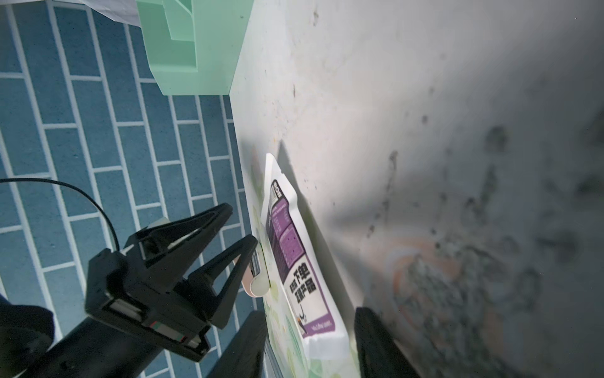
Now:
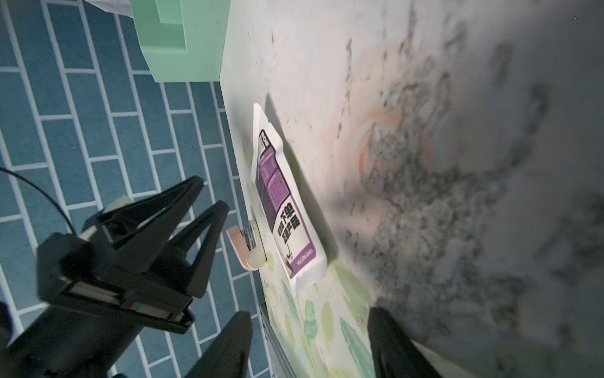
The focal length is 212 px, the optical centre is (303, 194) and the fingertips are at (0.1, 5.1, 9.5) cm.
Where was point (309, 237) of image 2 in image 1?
[327, 307]
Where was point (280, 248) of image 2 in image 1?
[292, 304]
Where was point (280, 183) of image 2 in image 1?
[293, 239]
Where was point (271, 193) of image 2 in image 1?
[284, 248]
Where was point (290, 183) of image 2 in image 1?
[305, 242]
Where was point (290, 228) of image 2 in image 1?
[304, 290]
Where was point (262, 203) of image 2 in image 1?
[273, 249]
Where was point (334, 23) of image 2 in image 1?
[374, 119]
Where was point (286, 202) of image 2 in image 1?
[300, 261]
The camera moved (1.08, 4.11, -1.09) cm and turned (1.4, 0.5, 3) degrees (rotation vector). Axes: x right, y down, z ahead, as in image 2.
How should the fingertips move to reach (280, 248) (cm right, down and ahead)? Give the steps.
Same point in image 1: (292, 304)
Lens distortion: small
Without the rotation = (292, 304) rotated by (-1.4, -0.5, -3) degrees = (296, 311)
Shift in y = 311 - 248 = 63 px
Pixels from centre = 311 - 194 = 117 px
Depth = (focal length * move down - pixels from centre * move ahead) / shift = (212 * 4.11 - 117 * (-1.09)) / 63 = (871.32 - (-127.53)) / 63 = 998.85 / 63 = 15.9 cm
Right of the camera ≈ -1.7 cm
Down from the camera ≈ 3.8 cm
Offset = (right, down, depth) - fingertips = (-1.7, 3.8, 15.9) - (0.1, 5.1, 9.5) = (-1.8, -1.3, 6.4) cm
Between the fingers? no
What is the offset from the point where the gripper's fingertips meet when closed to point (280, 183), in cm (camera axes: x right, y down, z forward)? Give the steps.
Same point in image 1: (293, 239)
Lens distortion: small
Without the rotation = (293, 239) rotated by (-1.4, -0.5, -3) degrees = (294, 245)
Shift in y = 245 - 183 = 62 px
Pixels from centre = 245 - 194 = 51 px
Depth = (focal length * move down - pixels from centre * move ahead) / shift = (212 * 4.11 - 51 * (-1.09)) / 62 = (871.32 - (-55.59)) / 62 = 926.91 / 62 = 15.0 cm
Right of the camera = (x - centre x) * depth / focal length = (280 - 303) * 15.0 / 212 = -1.6 cm
Down from the camera = (y - centre y) * depth / focal length = (183 - 194) * 15.0 / 212 = -0.8 cm
Offset = (right, down, depth) - fingertips = (-1.6, -0.8, 15.0) - (0.1, 5.1, 9.5) = (-1.7, -5.9, 5.5) cm
Between the fingers? no
